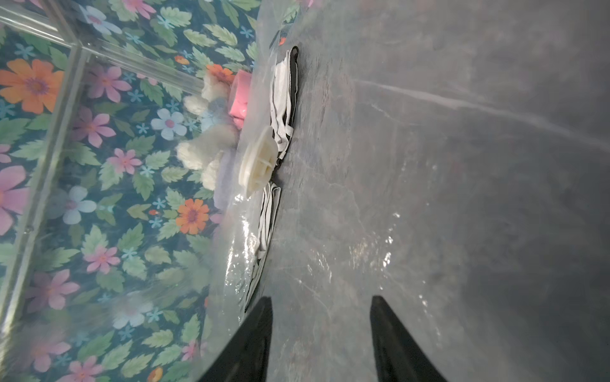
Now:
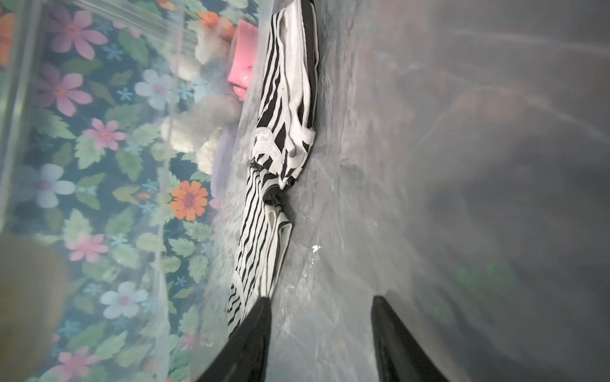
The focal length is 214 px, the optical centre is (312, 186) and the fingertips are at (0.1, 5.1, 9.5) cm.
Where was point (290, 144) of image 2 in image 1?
[277, 138]
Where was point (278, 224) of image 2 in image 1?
[272, 189]
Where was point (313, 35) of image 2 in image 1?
[294, 78]
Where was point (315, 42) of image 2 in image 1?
[296, 81]
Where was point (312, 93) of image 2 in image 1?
[292, 107]
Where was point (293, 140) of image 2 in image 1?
[279, 135]
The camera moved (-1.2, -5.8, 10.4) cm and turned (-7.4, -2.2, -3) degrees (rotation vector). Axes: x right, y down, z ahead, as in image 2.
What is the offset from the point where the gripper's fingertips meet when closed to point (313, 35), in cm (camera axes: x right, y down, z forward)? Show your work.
Same point in image 1: (294, 78)
Lens distortion: small
Without the rotation = (294, 78) rotated by (7.4, 2.2, 3) degrees = (308, 40)
Disparity in x = 308 - 313 = -5 px, too small to triangulate
Estimated depth ~ 20.1 cm
Right of the camera ~ 0.0 cm
Down from the camera ~ -13.2 cm
Offset = (right, down, depth) - fingertips = (0.0, -13.2, 20.1) - (0.1, 5.1, 9.5) = (-0.1, -18.3, 10.6) cm
If I closed now, would that point be between the fingertips? no
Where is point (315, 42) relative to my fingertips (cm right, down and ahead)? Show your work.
Same point in image 1: (296, 81)
Lens distortion: small
Without the rotation = (296, 81) rotated by (7.4, 2.2, 3) degrees = (310, 44)
Disparity in x = 310 - 315 = -5 px, too small to triangulate
Estimated depth ~ 20.2 cm
Right of the camera ~ 0.3 cm
Down from the camera ~ -12.7 cm
Offset = (right, down, depth) - fingertips = (0.3, -12.7, 20.2) - (0.1, 5.1, 9.5) = (0.2, -17.8, 10.7) cm
If I closed now, would that point be between the fingertips? no
